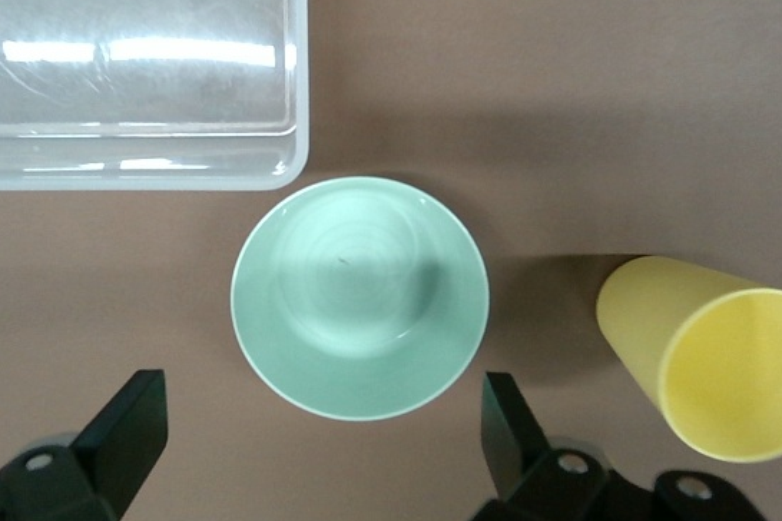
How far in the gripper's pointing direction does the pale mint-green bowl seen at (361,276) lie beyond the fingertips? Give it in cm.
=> Ignoring sideways offset, the pale mint-green bowl seen at (361,276) is ahead of the fingertips along the gripper's pointing direction by 13.5cm.
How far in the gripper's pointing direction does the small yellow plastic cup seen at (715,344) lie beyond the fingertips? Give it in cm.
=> Ignoring sideways offset, the small yellow plastic cup seen at (715,344) is ahead of the fingertips along the gripper's pointing direction by 11.5cm.
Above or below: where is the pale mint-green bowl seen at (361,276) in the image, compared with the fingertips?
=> In the image, the pale mint-green bowl seen at (361,276) is above the fingertips.
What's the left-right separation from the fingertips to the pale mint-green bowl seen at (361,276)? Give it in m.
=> To be in line with the pale mint-green bowl seen at (361,276), the fingertips should slide 0.012m right.
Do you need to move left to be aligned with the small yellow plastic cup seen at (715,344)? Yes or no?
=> No
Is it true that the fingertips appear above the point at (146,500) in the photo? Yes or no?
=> Yes.
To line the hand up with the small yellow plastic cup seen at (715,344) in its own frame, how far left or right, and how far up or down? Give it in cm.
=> To center the small yellow plastic cup seen at (715,344) on the tool axis, the gripper moves 19.2cm right and 2.3cm down.
